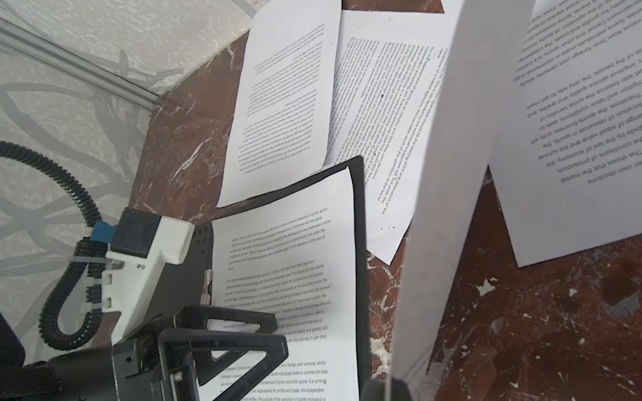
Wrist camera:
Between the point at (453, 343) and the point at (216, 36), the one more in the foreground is the point at (453, 343).
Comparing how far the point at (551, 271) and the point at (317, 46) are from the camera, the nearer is the point at (551, 271).
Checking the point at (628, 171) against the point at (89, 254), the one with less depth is the point at (628, 171).
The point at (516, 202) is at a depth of 22.1 cm.
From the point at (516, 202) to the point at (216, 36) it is 62.5 cm.
